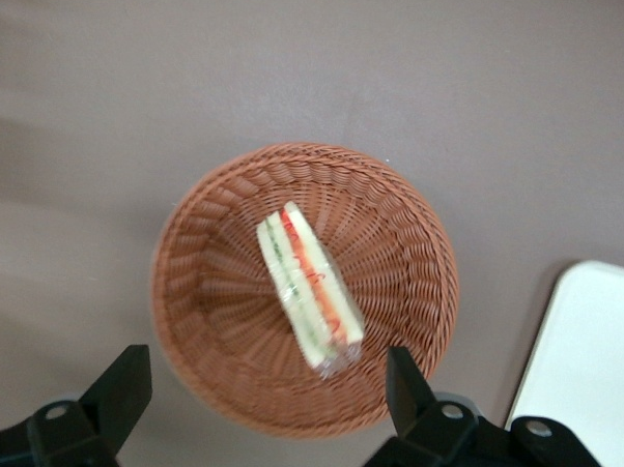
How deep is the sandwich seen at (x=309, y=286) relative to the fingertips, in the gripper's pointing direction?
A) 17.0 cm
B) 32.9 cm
A)
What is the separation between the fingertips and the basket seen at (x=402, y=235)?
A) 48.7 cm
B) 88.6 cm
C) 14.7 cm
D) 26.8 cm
D)
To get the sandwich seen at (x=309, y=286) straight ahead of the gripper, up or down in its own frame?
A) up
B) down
B)
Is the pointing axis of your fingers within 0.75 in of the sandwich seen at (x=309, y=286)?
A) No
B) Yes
A)
